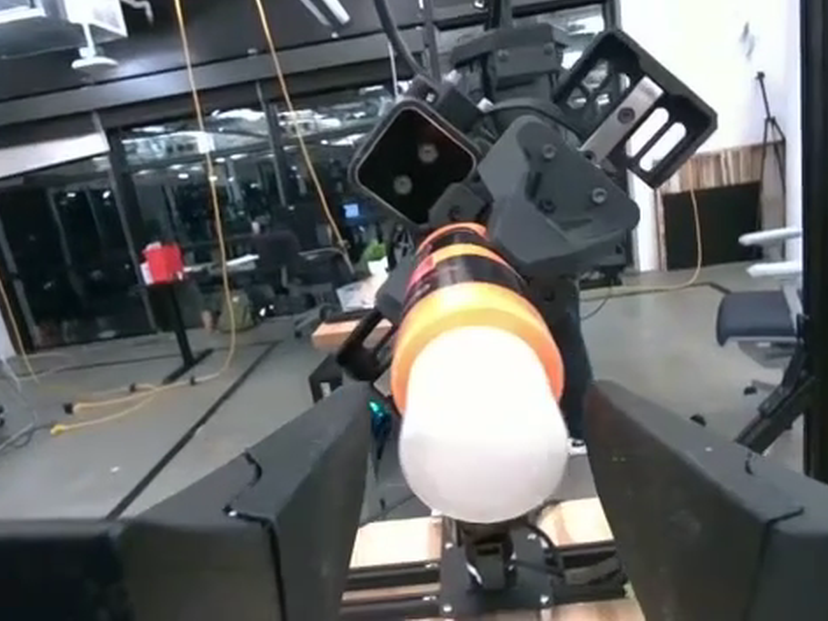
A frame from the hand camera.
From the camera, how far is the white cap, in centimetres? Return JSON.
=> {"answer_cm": 9.1}
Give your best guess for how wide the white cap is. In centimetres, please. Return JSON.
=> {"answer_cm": 2.7}
